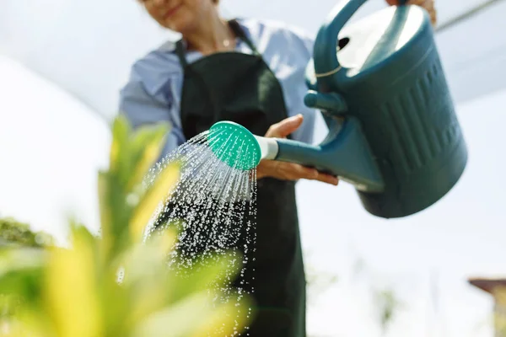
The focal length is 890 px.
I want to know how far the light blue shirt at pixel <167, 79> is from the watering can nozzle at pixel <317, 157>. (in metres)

Looks like 0.51 m.

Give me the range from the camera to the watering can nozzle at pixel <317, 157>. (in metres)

I'd say 1.52 m.

